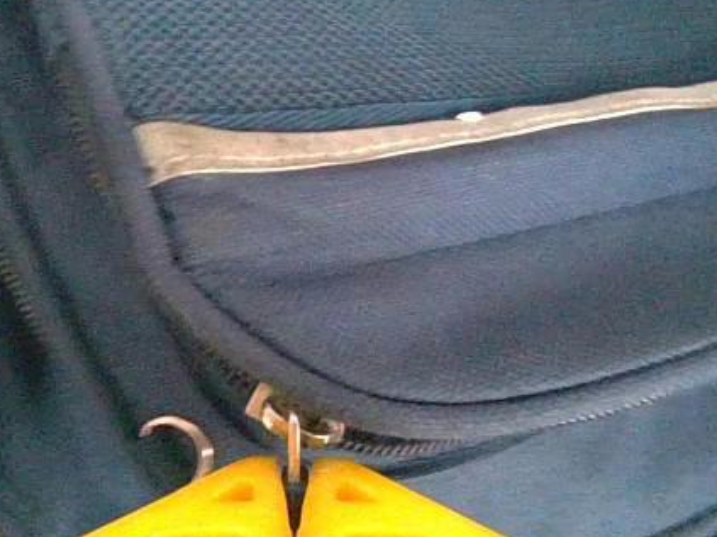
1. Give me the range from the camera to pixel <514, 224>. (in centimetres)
11.6 cm
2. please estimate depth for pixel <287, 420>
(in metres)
0.084 m
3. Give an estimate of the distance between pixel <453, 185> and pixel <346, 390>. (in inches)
1.6 in
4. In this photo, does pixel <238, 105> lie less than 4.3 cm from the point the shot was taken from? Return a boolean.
False
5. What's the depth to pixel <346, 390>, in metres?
0.084 m
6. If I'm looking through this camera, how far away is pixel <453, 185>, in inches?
4.3 in
